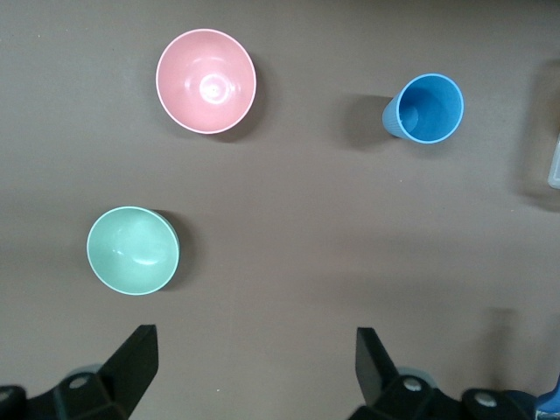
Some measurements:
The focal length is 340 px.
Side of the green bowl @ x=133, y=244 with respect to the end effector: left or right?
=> left
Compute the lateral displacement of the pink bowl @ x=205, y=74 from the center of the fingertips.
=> 9.8 cm left
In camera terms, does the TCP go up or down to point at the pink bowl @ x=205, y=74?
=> up
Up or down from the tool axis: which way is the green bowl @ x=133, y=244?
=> down
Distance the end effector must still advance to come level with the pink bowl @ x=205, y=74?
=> 35.4 cm
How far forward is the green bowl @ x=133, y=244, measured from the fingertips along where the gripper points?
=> 37.8 cm
